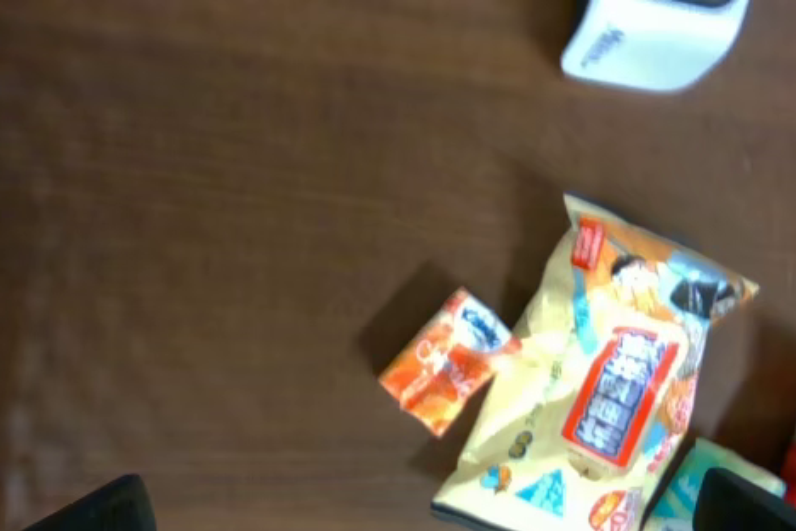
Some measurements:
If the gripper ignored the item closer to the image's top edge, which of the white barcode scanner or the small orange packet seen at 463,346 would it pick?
the small orange packet
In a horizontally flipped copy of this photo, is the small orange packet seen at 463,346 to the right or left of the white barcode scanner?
right
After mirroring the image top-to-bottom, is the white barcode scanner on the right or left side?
right
